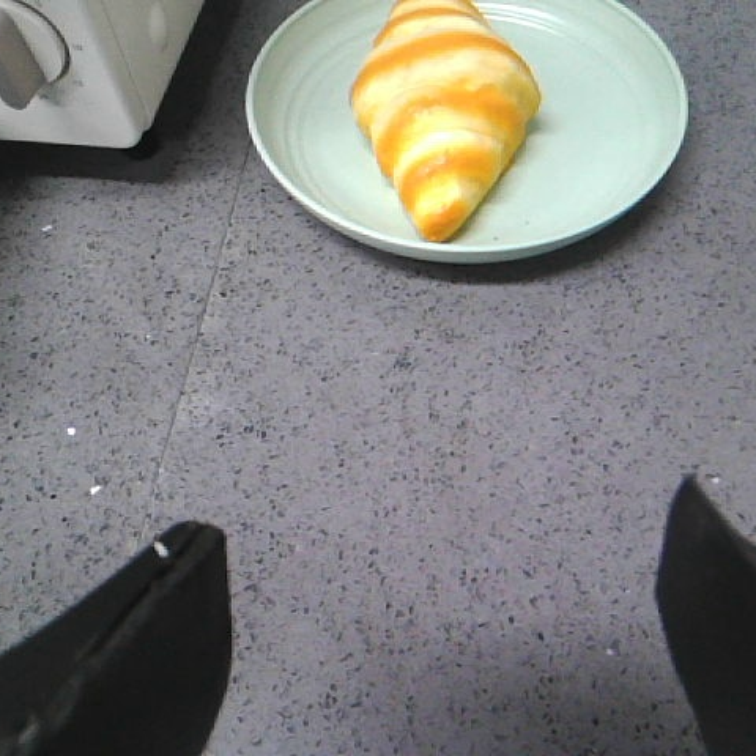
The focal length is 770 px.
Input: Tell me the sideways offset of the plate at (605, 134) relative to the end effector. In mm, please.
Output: 80 right
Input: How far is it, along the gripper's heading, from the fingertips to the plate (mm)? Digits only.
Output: 280
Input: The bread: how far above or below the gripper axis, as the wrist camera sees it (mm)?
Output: 60 up
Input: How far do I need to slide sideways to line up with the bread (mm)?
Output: 4 right
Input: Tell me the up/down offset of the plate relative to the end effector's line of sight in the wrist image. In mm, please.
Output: 42 up
